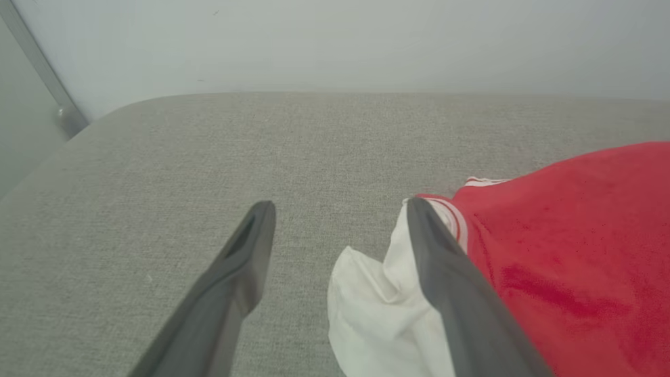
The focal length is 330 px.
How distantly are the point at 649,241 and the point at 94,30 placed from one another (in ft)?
2.459

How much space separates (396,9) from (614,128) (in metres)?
0.323

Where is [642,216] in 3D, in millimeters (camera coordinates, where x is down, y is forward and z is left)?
(16, 170, -173)

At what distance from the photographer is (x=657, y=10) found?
41.3 cm

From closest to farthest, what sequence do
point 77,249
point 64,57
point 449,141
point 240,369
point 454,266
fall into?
point 454,266 < point 240,369 < point 77,249 < point 449,141 < point 64,57

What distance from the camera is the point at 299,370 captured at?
159 millimetres

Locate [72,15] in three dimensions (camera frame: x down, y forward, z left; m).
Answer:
(-0.282, 0.539, 0.429)

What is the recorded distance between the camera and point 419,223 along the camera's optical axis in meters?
0.090

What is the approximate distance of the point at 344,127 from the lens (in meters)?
0.317

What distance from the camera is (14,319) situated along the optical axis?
0.192 m

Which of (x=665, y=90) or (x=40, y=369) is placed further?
(x=665, y=90)

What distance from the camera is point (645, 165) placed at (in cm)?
18.2

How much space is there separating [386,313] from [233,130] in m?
0.243

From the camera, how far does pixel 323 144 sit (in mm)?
294

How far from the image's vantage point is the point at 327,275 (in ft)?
0.635

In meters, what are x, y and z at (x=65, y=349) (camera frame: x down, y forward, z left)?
(0.085, 0.176, 0.142)

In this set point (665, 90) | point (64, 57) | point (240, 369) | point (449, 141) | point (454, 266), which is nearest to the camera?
point (454, 266)

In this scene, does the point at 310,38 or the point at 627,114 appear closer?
the point at 627,114

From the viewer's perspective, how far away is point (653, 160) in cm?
18.2

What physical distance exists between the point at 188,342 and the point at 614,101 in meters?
0.449

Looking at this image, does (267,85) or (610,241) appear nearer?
(610,241)

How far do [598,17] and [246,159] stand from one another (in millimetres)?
522

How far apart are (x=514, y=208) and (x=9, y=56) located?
0.759 metres
